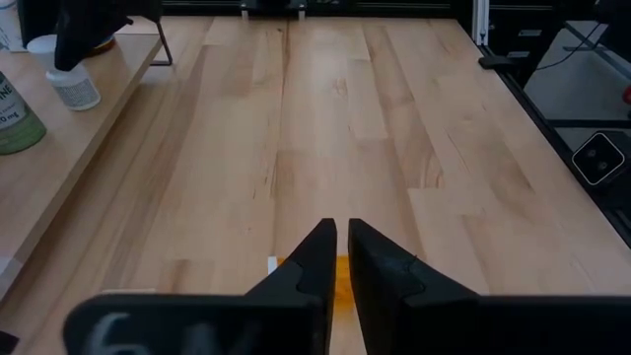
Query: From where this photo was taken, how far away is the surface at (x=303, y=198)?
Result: 33.4 cm
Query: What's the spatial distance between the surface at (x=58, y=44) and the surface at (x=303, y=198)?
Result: 27.1 cm
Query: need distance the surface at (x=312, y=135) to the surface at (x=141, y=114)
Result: 22.5 cm
